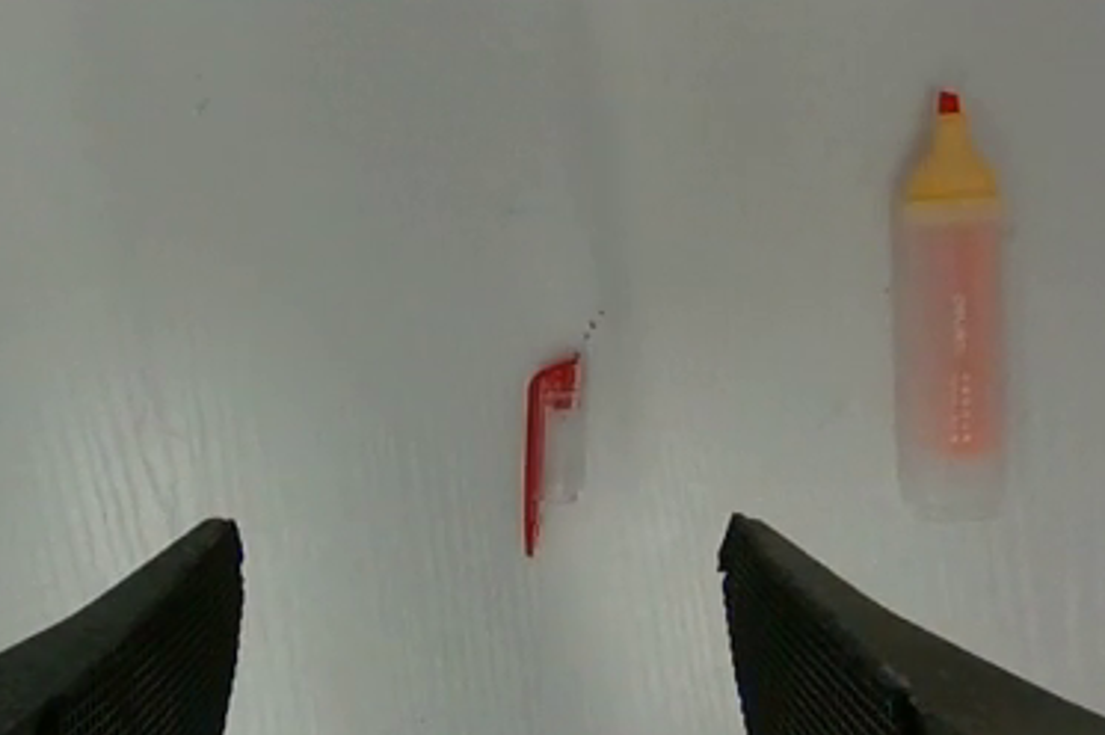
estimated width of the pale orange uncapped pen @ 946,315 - 3 centimetres
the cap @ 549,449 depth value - 29 centimetres
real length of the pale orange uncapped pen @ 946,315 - 10 centimetres
